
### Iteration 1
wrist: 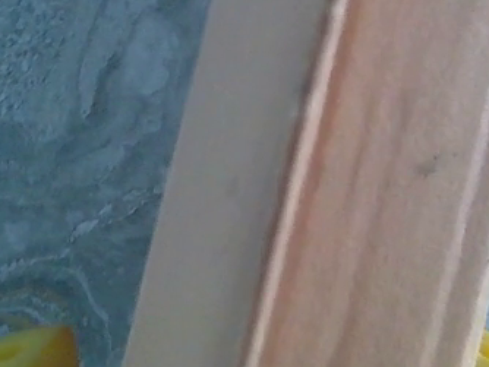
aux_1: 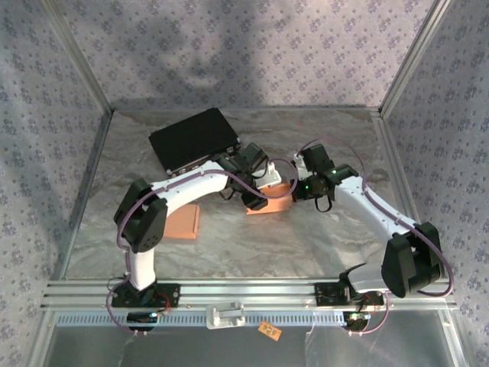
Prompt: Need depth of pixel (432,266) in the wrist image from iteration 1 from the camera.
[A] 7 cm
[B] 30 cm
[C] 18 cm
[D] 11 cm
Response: A

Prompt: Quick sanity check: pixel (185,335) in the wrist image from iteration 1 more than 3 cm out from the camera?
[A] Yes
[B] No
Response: A


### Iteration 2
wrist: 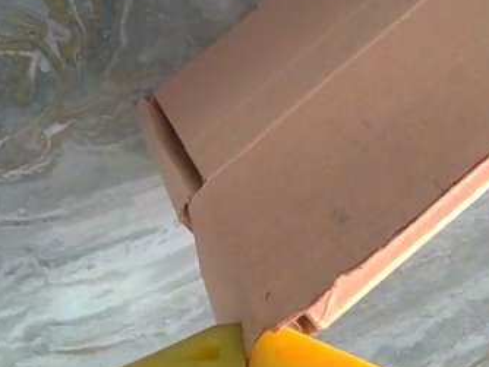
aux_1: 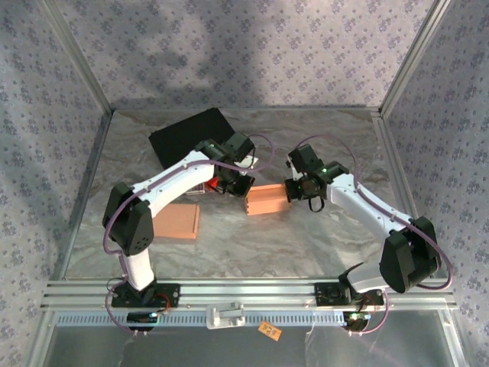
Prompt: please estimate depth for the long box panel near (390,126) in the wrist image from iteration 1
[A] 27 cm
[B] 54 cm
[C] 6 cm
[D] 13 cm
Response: C

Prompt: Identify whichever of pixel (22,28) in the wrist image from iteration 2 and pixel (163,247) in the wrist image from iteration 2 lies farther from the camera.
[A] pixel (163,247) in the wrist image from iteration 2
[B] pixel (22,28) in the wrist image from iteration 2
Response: A

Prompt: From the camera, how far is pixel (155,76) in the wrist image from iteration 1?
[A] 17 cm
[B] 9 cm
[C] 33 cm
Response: A

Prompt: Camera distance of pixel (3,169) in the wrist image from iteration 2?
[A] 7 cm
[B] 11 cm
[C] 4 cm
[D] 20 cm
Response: D

